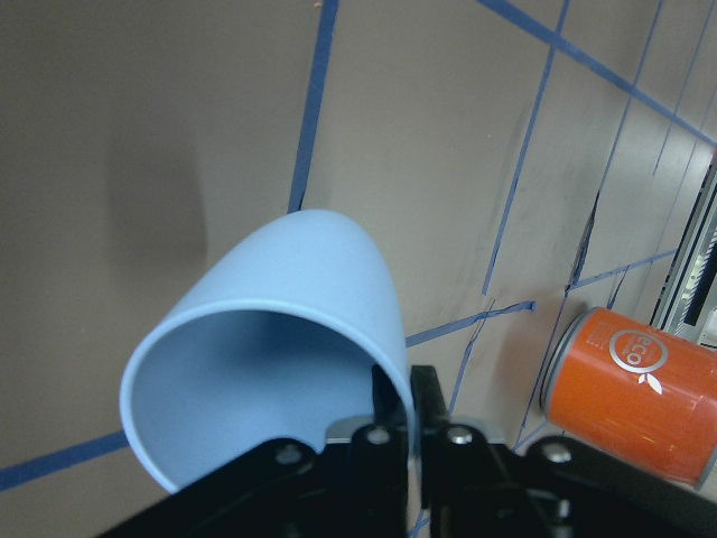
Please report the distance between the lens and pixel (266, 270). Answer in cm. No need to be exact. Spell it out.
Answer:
Fifteen centimetres
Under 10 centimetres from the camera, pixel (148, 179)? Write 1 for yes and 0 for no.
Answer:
0
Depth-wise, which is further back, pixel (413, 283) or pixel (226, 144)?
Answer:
Pixel (413, 283)
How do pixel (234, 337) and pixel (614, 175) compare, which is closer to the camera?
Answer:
Pixel (234, 337)
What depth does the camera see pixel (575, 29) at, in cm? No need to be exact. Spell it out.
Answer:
Forty-three centimetres
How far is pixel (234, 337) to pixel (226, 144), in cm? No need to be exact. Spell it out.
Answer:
Eight centimetres
